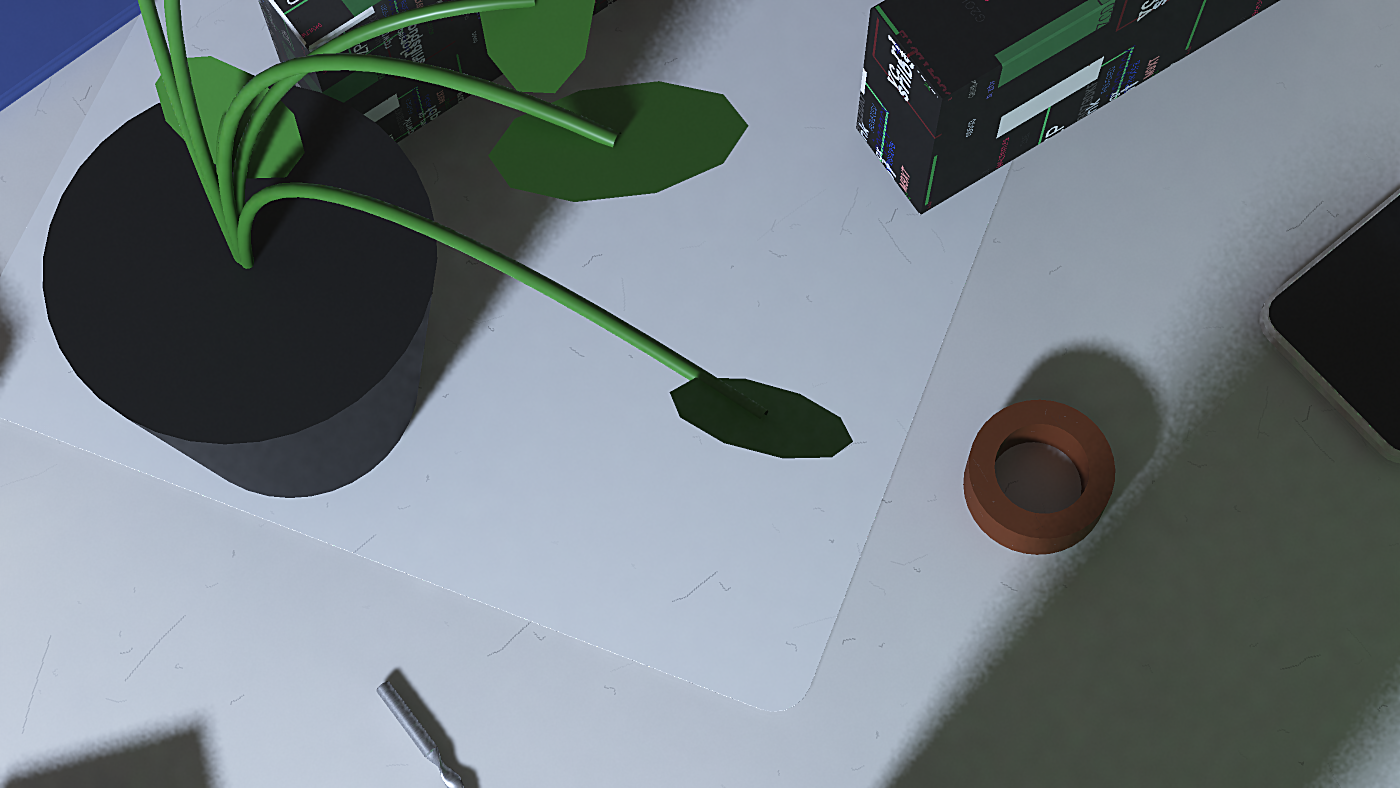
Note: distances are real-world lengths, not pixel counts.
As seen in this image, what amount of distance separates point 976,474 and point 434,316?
0.200 metres

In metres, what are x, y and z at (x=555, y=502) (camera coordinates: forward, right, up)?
(0.836, -0.050, -0.037)

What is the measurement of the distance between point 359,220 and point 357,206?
0.458ft

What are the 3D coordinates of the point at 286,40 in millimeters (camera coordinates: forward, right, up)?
(819, -140, 119)

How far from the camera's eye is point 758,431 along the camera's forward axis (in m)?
0.552

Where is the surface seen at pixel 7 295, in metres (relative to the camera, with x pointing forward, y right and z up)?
(0.864, -0.247, 0.035)

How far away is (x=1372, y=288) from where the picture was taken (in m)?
0.853

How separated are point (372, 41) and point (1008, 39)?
0.212 m

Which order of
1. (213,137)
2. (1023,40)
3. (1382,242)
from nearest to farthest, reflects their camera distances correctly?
(213,137) → (1023,40) → (1382,242)

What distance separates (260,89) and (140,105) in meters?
0.304

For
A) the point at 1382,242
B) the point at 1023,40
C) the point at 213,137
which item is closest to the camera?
the point at 213,137

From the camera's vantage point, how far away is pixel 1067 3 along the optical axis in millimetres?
801

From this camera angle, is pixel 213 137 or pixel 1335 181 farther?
pixel 1335 181

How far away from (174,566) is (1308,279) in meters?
0.407

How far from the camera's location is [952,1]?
80.1 centimetres

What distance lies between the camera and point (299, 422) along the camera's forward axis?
2.395ft

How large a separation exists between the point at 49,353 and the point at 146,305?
12.8 centimetres

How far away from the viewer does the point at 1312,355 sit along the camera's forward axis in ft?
2.771

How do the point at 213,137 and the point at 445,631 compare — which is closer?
the point at 213,137

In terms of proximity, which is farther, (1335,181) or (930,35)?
(1335,181)

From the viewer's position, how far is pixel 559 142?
1.752ft

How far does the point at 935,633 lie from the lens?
2.689 ft

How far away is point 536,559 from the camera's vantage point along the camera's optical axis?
0.829 m
